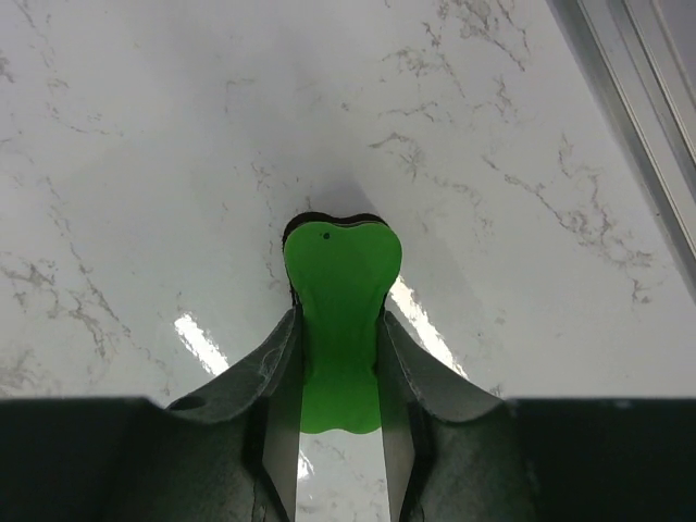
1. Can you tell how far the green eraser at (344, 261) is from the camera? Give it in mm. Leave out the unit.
133
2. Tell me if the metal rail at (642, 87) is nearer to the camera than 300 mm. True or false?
true
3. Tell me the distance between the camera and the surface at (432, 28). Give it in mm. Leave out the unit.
149
